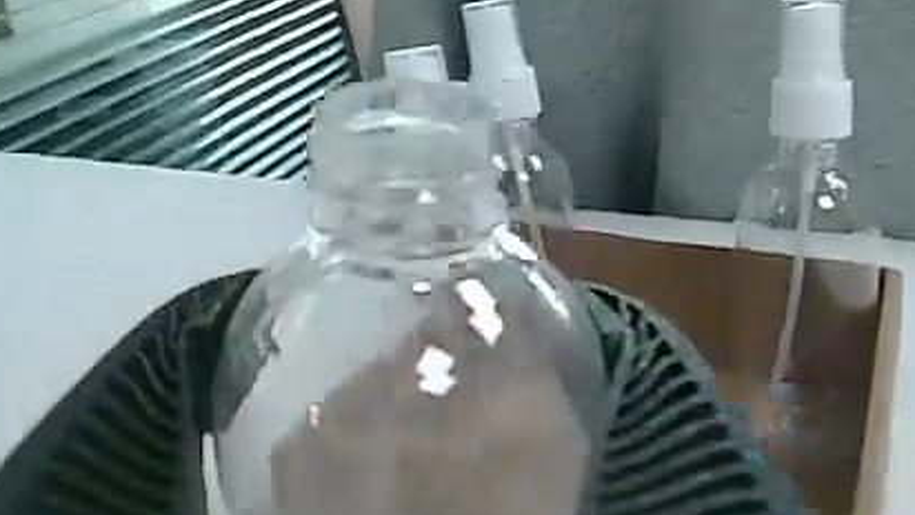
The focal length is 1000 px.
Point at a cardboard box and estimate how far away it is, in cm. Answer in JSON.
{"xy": [722, 298], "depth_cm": 37.3}
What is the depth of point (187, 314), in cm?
11.4
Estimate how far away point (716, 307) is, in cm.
37.5
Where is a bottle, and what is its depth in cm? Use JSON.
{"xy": [536, 180], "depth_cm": 36.4}
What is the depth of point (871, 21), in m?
0.461
